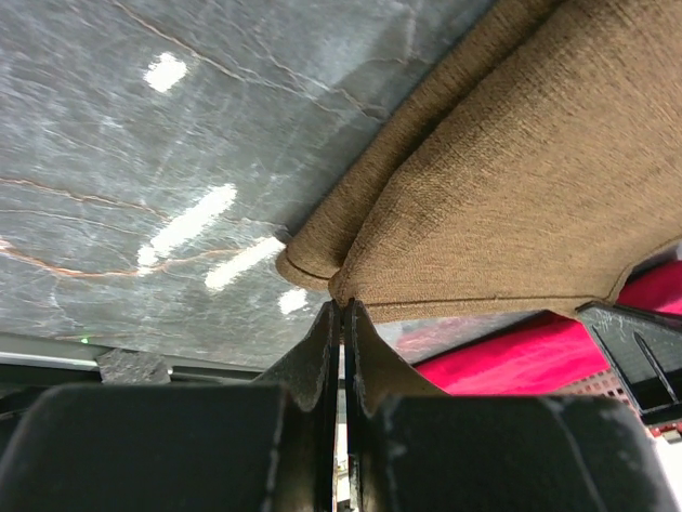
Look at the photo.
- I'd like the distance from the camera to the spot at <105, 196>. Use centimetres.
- The camera is 13.0 cm from the spot at <105, 196>.
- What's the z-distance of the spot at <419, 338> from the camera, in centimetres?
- Its depth is about 33.3 cm.
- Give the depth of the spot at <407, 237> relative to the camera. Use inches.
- The camera is 6.0 in from the spot at <407, 237>.
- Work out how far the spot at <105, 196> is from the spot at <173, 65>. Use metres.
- That's roughly 0.052 m.
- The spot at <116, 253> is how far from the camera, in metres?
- It's about 0.156 m away.
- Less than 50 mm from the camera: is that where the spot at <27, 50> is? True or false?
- false
